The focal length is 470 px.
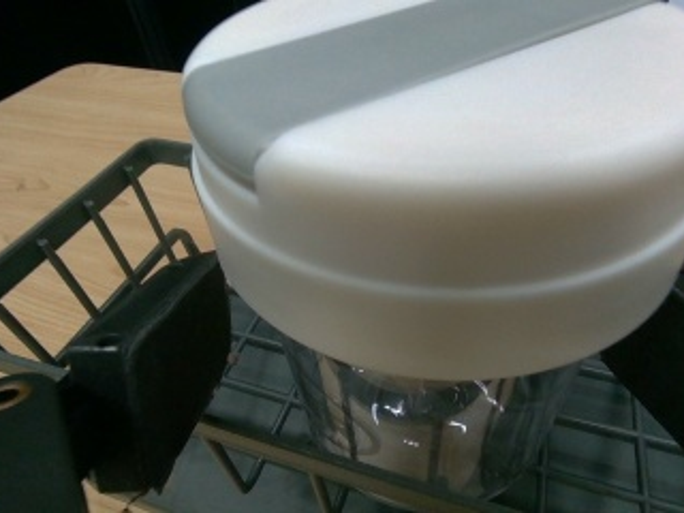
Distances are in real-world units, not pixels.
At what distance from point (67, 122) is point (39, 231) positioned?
0.337 m

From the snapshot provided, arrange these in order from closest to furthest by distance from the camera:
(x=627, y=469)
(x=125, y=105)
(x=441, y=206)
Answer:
(x=441, y=206) < (x=627, y=469) < (x=125, y=105)

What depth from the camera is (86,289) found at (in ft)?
0.881

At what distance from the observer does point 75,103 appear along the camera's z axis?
448 millimetres

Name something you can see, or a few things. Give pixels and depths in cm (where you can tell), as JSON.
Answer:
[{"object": "jar", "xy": [420, 417]}, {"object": "basket", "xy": [75, 229], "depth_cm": 15.1}]

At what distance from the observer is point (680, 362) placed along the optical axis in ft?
0.229

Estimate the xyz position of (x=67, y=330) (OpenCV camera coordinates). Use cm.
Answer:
(-14.1, 3.8, 24.7)

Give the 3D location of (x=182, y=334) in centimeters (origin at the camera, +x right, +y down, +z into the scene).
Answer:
(-2.5, 1.2, 7.4)

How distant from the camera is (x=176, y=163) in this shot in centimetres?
17.3

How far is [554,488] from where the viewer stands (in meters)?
0.144

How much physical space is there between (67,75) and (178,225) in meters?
0.317

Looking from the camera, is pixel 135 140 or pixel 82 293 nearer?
pixel 82 293

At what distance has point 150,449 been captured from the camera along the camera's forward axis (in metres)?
0.067

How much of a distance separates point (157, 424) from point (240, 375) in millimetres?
119

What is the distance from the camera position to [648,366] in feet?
0.251

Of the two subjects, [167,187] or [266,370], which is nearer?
[266,370]

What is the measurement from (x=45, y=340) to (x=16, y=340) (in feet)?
0.053

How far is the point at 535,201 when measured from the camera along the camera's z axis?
1.64 inches
